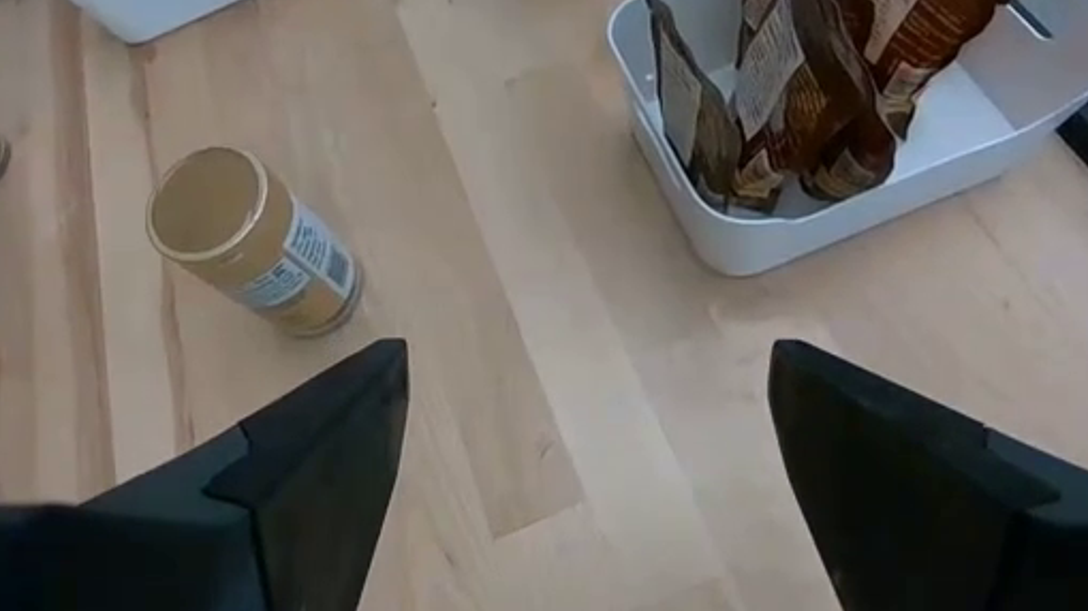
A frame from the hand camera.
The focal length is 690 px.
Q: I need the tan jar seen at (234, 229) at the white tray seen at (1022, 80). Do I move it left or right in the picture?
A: right
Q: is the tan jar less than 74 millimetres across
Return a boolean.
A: true
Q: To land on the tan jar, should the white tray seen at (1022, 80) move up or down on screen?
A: down
